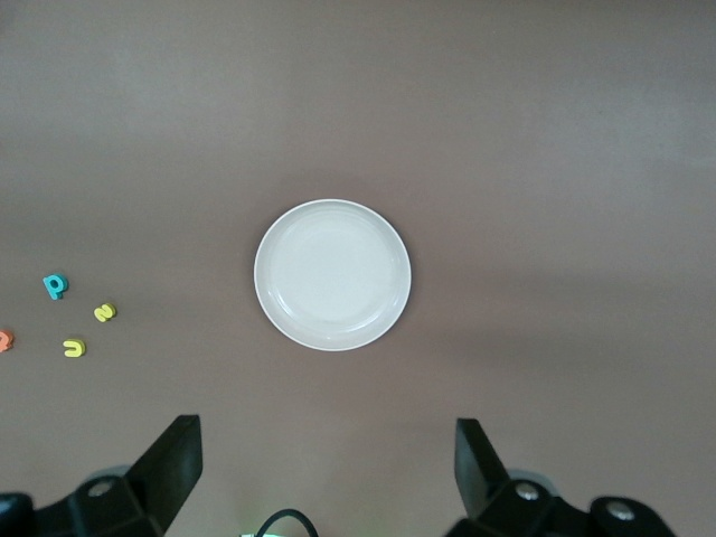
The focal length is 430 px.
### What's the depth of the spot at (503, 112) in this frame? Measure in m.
0.519 m.

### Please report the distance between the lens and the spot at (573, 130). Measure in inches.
I'd estimate 20.6 in.

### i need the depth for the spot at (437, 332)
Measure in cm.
58.8 cm or so.

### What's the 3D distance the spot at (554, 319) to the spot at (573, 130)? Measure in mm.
Approximately 243 mm.

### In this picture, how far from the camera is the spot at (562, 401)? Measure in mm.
607 mm or so.

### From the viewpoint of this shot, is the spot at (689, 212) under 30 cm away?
No.

